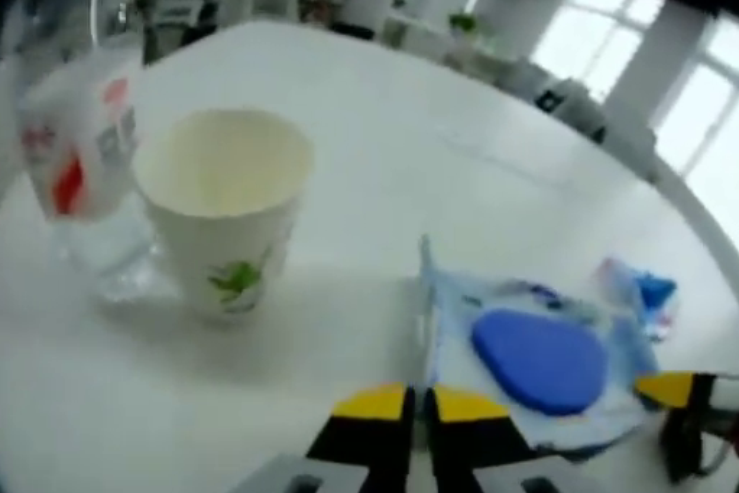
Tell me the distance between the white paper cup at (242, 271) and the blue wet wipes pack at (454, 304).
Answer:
12.6 cm
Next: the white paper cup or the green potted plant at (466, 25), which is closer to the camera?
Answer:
The white paper cup
